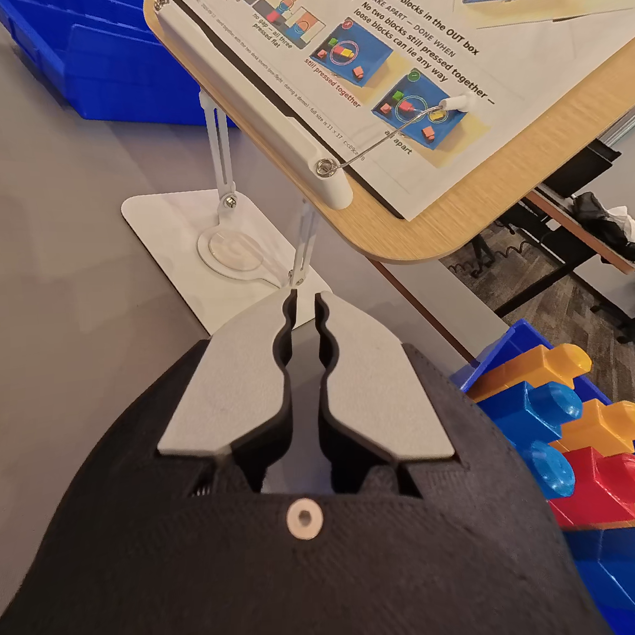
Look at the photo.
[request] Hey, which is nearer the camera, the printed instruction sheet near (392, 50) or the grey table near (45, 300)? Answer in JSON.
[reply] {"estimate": "printed instruction sheet"}
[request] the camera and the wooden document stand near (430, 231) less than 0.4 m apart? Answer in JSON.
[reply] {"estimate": true}
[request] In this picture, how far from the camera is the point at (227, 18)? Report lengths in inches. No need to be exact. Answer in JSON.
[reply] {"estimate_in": 8}
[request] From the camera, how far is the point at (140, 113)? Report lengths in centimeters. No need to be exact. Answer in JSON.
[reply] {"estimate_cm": 40}
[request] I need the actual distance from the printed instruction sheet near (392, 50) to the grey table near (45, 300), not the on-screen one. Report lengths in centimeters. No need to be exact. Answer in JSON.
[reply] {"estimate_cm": 31}
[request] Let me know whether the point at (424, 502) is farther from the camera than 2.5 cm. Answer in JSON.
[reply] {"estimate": true}
